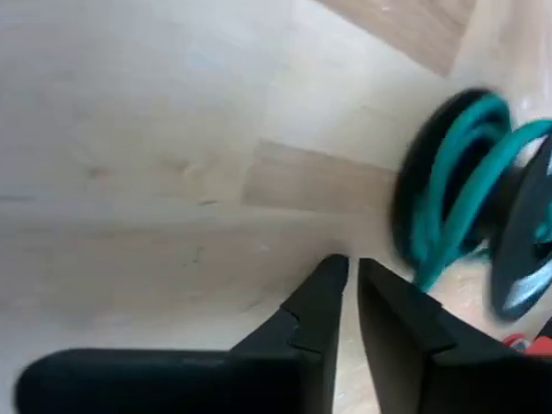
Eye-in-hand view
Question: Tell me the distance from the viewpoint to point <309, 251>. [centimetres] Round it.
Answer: about 9 cm

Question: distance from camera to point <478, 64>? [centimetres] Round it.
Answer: about 10 cm

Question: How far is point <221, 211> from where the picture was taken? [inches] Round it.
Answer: about 3 in

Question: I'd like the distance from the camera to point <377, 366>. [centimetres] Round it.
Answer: about 8 cm

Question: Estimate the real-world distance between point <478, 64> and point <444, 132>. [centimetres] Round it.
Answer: about 2 cm

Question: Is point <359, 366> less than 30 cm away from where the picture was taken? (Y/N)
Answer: Y

